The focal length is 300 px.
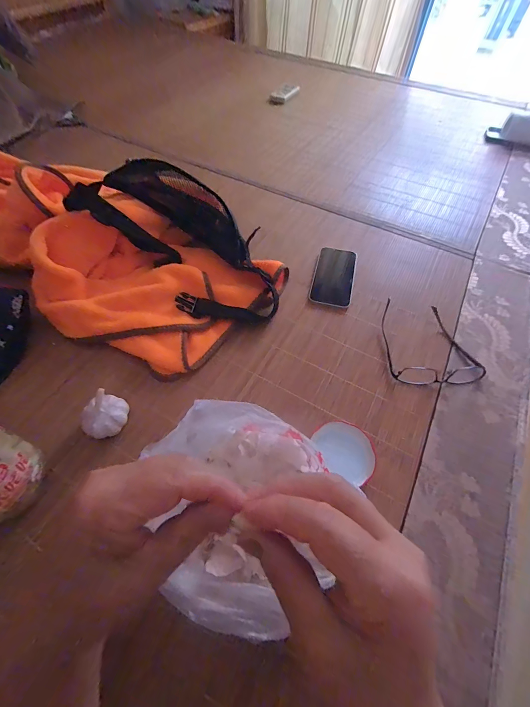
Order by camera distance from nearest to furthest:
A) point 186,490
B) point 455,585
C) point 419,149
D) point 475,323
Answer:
point 186,490 < point 455,585 < point 475,323 < point 419,149

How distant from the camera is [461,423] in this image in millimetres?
411

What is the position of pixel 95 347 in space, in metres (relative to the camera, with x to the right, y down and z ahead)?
(-0.261, -0.009, 0.465)

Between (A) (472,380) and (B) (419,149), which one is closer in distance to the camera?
(A) (472,380)

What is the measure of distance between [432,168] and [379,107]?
0.439 metres

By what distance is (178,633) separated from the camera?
305 millimetres

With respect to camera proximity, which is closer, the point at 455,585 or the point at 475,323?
the point at 455,585

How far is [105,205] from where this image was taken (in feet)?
1.580

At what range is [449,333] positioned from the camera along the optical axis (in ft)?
1.642

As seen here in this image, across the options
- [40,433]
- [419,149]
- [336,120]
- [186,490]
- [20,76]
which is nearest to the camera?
[186,490]

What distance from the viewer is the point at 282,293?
53.8cm

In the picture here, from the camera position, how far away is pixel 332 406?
0.424 meters

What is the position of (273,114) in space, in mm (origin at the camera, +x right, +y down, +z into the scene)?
(27, -779, 987)

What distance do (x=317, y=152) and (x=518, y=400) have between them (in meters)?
0.782

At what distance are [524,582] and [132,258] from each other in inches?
44.94

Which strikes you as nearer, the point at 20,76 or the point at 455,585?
the point at 455,585

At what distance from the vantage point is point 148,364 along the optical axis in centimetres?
44.7

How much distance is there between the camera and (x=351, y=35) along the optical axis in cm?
151.9

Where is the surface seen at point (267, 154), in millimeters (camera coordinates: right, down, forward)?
(6, -543, 828)

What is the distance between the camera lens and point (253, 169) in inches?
31.12

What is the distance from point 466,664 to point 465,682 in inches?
0.52

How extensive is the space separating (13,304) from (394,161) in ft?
3.095

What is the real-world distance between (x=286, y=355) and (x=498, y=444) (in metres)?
0.303
